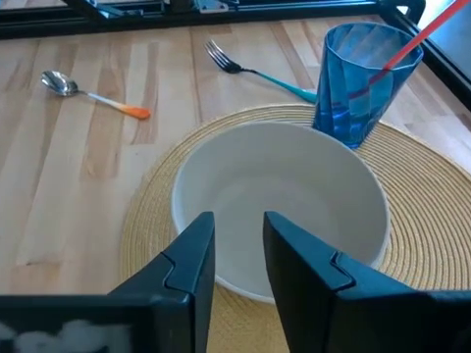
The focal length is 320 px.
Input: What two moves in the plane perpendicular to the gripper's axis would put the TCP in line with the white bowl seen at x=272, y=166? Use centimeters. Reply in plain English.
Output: To line the gripper up with the white bowl seen at x=272, y=166 in its own frame, it should move 4.7 cm right and 5.0 cm down.
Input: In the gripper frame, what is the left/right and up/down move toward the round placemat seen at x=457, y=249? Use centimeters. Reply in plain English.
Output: The alignment correction needed for the round placemat seen at x=457, y=249 in the gripper frame is 21.1 cm right and 10.9 cm down.
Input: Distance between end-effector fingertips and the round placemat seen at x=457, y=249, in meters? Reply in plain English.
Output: Measured at the fingertips, my distance to the round placemat seen at x=457, y=249 is 0.281 m.
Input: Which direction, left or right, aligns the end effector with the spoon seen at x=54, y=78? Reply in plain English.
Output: To line up with the spoon seen at x=54, y=78, the gripper must shift left.
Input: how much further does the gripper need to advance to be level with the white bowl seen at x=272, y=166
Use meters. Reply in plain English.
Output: The forward distance from the fingertips along the approach axis to the white bowl seen at x=272, y=166 is 0.212 m.
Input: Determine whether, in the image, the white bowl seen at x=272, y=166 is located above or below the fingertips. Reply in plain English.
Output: In the image, the white bowl seen at x=272, y=166 is above the fingertips.
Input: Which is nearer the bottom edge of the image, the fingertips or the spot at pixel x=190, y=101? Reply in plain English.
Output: The fingertips are closer to the bottom edge than the spot at pixel x=190, y=101.
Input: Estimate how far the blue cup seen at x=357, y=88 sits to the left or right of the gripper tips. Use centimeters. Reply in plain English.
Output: Measured left/right from the fingertips, the blue cup seen at x=357, y=88 sits 12.3 cm right.
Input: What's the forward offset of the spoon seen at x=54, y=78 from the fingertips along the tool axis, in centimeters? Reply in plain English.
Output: The forward distance from the fingertips along the approach axis to the spoon seen at x=54, y=78 is 35.5 cm.
